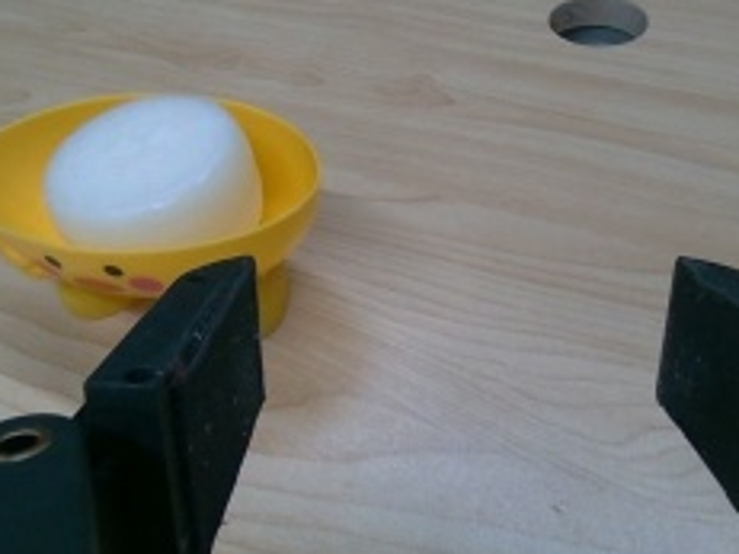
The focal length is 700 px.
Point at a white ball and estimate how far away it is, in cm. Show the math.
Location: (155, 177)
Opposite edges: (45, 179), (255, 165)
Span in pixels = √((255 - 45)² + (179 - 165)²) = 210 px
True span ≈ 6.4 cm
Distance = focal length · true span / span in pixels = 700 · 6.4 / 210 = 21.3 cm
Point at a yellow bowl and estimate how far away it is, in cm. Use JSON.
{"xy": [110, 280], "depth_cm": 21.0}
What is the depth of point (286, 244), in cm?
21.5
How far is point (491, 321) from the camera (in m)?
0.24
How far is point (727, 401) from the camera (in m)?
0.09
